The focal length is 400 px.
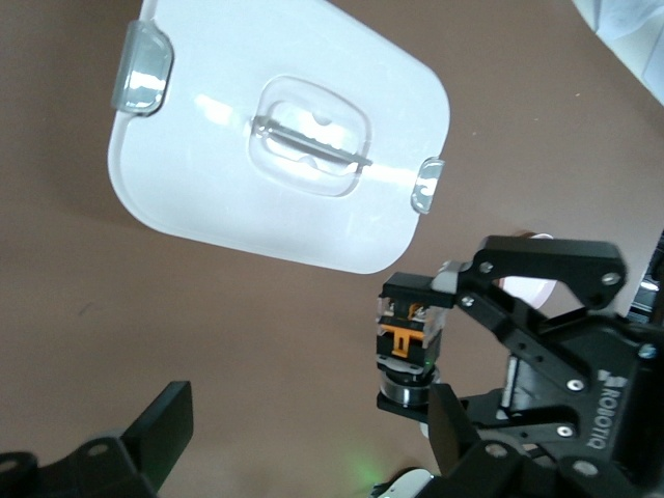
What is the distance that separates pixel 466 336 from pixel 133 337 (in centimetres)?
60.2

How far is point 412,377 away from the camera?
10.37 inches

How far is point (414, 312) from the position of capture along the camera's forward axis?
0.24m

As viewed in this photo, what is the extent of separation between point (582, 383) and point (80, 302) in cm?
49.0

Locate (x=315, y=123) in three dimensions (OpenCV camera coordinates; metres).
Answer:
(-0.018, -0.121, 0.377)

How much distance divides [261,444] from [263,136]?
50.0cm

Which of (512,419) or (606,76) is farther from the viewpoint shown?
(606,76)

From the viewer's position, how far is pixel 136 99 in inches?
11.77

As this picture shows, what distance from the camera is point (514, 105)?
70.2cm

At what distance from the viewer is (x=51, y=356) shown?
45.9 centimetres

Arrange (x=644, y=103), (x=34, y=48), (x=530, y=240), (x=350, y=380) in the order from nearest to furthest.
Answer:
1. (x=530, y=240)
2. (x=34, y=48)
3. (x=350, y=380)
4. (x=644, y=103)

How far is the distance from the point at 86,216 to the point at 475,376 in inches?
30.36

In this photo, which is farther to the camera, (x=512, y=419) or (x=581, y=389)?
(x=512, y=419)

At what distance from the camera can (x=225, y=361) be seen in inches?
22.33

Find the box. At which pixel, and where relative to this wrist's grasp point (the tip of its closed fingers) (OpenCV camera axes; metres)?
[209,175], offset (-0.097, -0.128, 0.177)

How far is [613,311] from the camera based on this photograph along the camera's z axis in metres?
0.19

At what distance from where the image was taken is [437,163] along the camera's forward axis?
17.81 inches

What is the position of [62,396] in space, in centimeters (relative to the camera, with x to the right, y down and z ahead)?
(-32.6, 17.1, 47.6)
